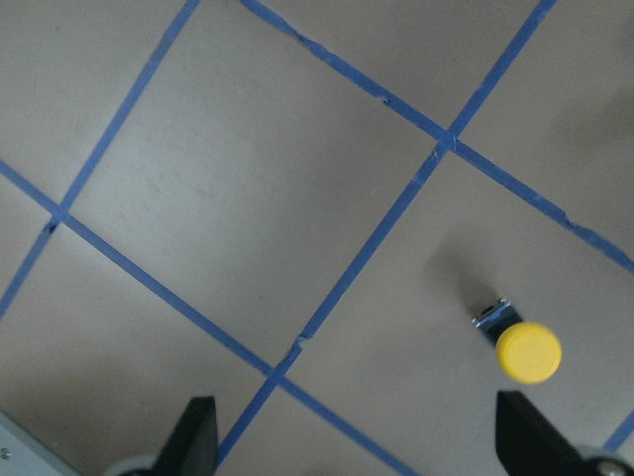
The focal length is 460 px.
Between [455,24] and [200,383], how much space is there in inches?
14.14

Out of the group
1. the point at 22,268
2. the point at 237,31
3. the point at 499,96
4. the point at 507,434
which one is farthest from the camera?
the point at 22,268

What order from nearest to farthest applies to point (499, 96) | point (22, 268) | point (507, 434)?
point (507, 434)
point (499, 96)
point (22, 268)

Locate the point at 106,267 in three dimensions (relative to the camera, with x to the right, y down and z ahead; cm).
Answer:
(-18.7, 2.5, 40.6)

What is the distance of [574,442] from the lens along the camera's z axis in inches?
14.17

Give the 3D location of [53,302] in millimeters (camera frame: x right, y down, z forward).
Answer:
(-239, 57, 415)

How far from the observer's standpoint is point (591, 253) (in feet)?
1.140

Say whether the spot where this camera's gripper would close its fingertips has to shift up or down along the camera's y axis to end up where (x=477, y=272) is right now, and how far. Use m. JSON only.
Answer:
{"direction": "up", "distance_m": 0.032}

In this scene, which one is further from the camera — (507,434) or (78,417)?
(78,417)

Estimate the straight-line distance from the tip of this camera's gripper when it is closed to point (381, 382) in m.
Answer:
0.229

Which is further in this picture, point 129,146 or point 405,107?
point 129,146

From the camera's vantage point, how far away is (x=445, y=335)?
368 millimetres

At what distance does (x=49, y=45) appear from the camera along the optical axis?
401mm

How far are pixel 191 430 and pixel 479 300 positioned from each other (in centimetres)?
28.9

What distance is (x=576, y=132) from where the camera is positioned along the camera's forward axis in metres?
0.343

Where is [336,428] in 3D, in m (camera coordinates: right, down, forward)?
(0.015, 0.159, 0.386)

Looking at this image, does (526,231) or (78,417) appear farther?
(78,417)

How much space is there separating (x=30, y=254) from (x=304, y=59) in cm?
29.9

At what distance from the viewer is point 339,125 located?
369 millimetres

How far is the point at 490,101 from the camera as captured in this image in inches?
13.81

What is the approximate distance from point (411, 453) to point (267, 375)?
0.443 feet

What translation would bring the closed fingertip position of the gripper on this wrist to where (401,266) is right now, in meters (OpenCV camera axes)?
(0.055, -0.036, 0.209)

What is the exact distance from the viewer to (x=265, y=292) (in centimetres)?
38.7

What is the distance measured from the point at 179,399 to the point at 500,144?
13.43 inches

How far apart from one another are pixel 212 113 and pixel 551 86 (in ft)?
0.872

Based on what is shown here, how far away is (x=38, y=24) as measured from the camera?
402mm

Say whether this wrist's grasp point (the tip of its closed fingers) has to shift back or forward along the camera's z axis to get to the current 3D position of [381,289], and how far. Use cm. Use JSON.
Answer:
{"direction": "forward", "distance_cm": 21.3}
